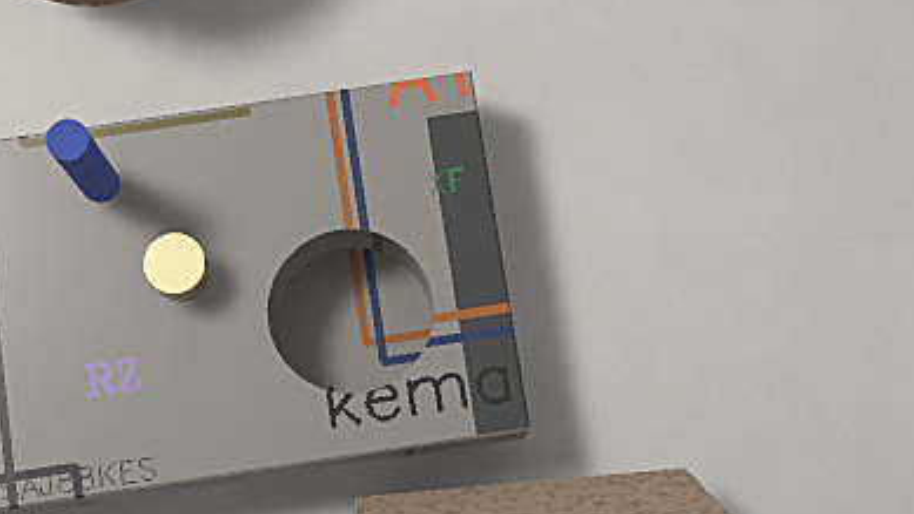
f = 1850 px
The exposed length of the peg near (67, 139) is 3.1cm.
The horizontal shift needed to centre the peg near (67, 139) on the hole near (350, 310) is 4.7cm.
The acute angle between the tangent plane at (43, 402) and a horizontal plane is 0 deg.
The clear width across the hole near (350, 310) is 2.7cm.
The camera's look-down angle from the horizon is 80 deg.
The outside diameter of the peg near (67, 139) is 0.6cm.
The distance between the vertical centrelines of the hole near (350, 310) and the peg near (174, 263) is 2.9cm.
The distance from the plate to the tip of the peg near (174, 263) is 0.9cm.
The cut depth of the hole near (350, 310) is 1.8cm.
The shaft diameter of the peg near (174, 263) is 1.0cm.
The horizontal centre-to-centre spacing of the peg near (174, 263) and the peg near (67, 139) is 2.0cm.
